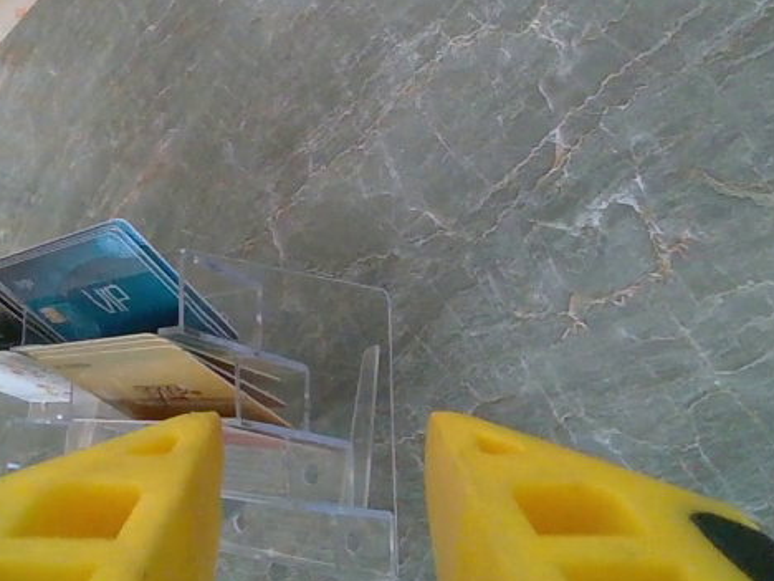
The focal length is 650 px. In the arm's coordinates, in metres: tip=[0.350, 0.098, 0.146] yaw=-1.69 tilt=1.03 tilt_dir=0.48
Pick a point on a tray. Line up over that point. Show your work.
Tray: pixel (318, 338)
Spot straight below the gripper: (639, 431)
Offset right in the picture ≈ -0.122 m
Offset up in the picture ≈ 0.037 m
Picture right, in the arm's axes = (cos(yaw), sin(yaw)) = (cos(-1.69), sin(-1.69)) = (-0.119, -0.993)
Picture up, in the arm's axes = (-sin(yaw), cos(yaw)) = (0.993, -0.119)
Move = offset right × picture right + offset up × picture up = -0.122 × (-0.119, -0.993) + 0.037 × (0.993, -0.119) = (0.051, 0.117) m
Goal = tip + move = (0.350, 0.098) + (0.051, 0.117) = (0.401, 0.215) m
Distance to move = √(0.051² + 0.117²) = 0.128 m
Lined up before moving (within 0.02 m)? 0.128 ≥ 0.02, so no
